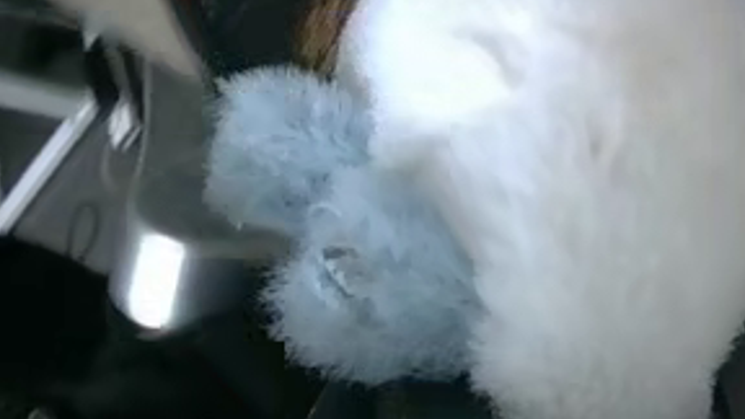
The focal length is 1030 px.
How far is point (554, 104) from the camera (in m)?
0.065
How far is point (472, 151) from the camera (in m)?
0.066
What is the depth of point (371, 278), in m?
0.065
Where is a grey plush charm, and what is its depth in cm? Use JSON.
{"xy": [373, 301], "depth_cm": 6.5}
